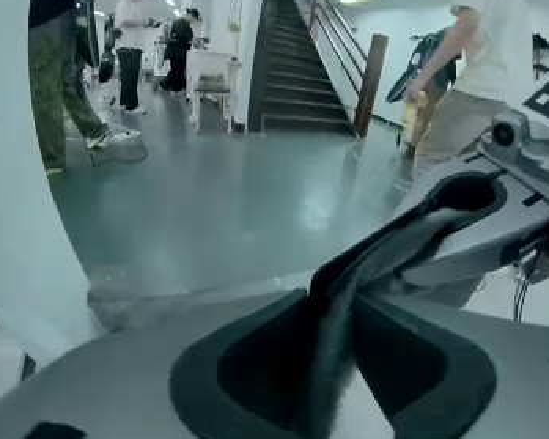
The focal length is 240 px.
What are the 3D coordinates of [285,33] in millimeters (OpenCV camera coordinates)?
(64, -3044, 3194)

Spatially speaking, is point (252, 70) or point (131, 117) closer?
point (252, 70)

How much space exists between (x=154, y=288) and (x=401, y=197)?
1539mm

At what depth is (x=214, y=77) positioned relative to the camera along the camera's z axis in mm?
2143

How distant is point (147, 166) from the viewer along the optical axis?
1520 millimetres

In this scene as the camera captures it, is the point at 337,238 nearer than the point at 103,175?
Yes

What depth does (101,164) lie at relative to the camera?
1.472 m

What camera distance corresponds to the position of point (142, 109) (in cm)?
257.1

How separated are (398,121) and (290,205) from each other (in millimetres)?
3376

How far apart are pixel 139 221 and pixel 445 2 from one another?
443.4 cm

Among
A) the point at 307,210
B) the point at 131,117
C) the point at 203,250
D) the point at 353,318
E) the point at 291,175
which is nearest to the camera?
the point at 353,318

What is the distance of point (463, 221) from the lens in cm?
11.6

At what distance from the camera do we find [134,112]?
2.531 m

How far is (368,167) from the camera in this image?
6.273 feet

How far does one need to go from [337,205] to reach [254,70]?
5.044ft

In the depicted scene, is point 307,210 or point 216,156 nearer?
point 307,210

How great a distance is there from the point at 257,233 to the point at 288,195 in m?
0.389

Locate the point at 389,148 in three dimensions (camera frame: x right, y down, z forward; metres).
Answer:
(1.336, -0.812, 2.461)

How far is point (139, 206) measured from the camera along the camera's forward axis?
1.181 metres

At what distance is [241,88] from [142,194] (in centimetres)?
138.2

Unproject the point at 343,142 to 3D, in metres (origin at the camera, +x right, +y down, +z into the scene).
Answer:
(0.750, -0.844, 2.422)

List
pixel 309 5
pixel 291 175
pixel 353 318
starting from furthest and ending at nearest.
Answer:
pixel 309 5, pixel 291 175, pixel 353 318

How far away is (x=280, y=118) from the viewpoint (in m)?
2.455
